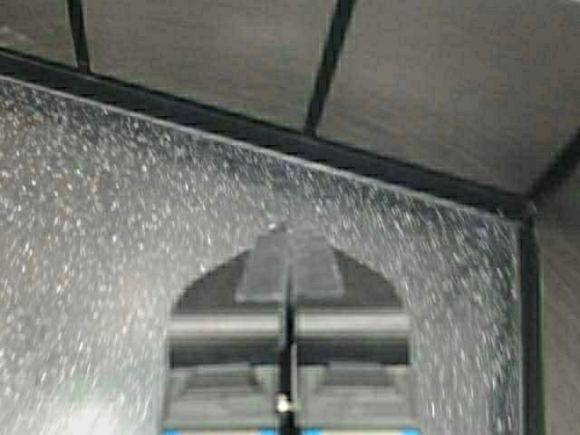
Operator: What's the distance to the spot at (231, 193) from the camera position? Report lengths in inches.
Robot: 45.3 in
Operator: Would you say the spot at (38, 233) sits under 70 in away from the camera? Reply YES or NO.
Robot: YES
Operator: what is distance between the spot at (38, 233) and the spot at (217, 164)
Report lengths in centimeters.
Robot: 35.5 cm
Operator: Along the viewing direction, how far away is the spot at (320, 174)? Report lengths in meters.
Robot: 1.218 m
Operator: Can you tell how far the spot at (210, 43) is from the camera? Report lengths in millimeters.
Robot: 1020 mm
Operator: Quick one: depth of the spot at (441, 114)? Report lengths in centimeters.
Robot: 104.3 cm
